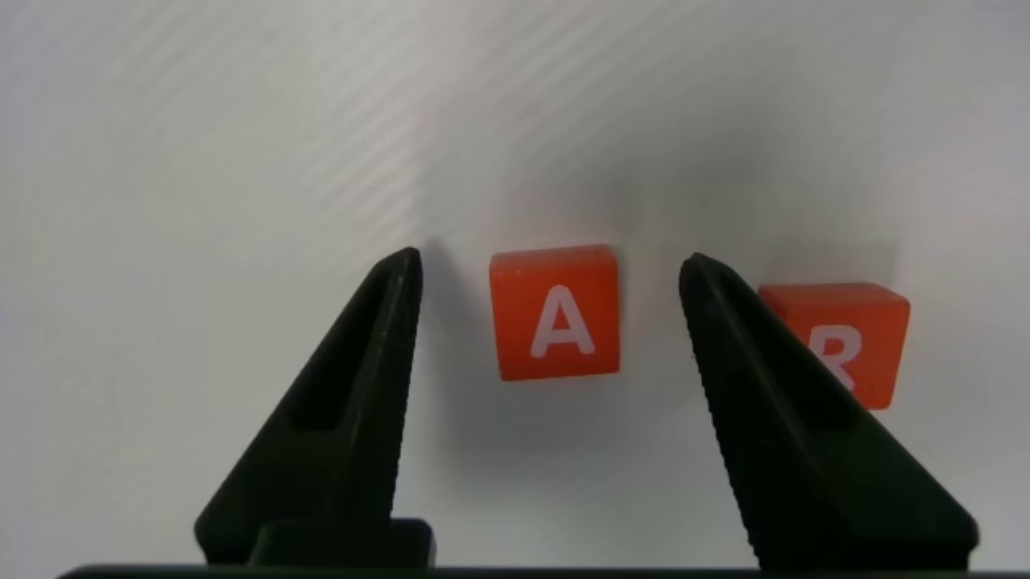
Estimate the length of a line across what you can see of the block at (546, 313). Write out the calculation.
Actual size ≈ 2.9 cm
Edges: (492, 318), (618, 307)
Size in the image = √((618 - 492)² + (318 - 307)²) = 126 px
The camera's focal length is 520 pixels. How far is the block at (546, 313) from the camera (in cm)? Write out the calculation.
Distance = focal length × actual size / size in the image = 520 × 2.9 / 126 = 12.0 cm
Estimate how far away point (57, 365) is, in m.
0.15
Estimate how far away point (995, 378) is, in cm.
14.1
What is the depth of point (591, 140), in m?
0.12
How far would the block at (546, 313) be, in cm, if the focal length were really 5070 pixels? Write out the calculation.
Distance = focal length × actual size / size in the image = 5070 × 2.9 / 126 = 116.7 cm
